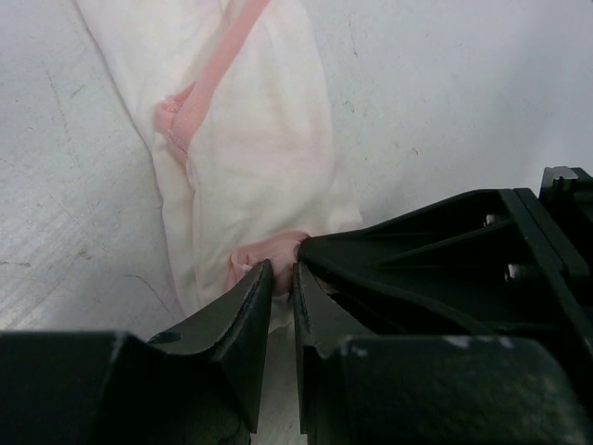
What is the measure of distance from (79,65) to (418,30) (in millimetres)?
209

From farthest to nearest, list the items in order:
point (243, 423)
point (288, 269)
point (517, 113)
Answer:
1. point (517, 113)
2. point (288, 269)
3. point (243, 423)

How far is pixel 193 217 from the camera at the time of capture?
5.63 inches

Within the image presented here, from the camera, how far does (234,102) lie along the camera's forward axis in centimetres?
15.8

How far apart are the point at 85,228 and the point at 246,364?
0.080 m

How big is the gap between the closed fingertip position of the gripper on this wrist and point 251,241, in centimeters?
1.7

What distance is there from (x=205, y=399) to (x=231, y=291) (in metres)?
0.053

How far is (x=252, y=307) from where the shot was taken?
96 mm

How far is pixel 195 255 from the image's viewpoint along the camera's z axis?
0.141 metres

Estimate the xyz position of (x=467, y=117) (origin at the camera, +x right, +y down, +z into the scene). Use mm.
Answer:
(123, -78, 257)

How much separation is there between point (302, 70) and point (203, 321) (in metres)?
0.139

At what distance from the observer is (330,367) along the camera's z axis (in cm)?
3.7

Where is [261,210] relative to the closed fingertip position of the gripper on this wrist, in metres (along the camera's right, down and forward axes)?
(-0.009, -0.024, 0.006)

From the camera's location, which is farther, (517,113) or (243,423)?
(517,113)

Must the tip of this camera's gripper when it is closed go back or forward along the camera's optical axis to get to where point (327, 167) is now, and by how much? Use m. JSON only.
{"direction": "forward", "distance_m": 0.026}

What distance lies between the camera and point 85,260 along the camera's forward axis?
0.407 ft

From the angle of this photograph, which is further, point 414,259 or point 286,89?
point 286,89

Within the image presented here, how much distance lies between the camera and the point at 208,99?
0.152 m

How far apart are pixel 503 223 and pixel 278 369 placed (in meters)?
0.104

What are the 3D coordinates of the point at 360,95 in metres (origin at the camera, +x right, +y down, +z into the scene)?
(0.037, -0.074, 0.204)

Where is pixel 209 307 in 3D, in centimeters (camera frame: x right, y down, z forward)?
(-2.2, 2.1, 9.5)

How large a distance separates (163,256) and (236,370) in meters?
0.077

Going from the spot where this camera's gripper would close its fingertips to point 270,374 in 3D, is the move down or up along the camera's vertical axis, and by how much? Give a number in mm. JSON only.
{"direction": "down", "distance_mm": 45}

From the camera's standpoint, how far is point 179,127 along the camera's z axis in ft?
0.470

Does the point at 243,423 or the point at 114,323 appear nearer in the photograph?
the point at 243,423

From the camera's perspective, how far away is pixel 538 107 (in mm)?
318

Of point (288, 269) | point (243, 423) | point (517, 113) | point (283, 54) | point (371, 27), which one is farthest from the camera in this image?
point (517, 113)
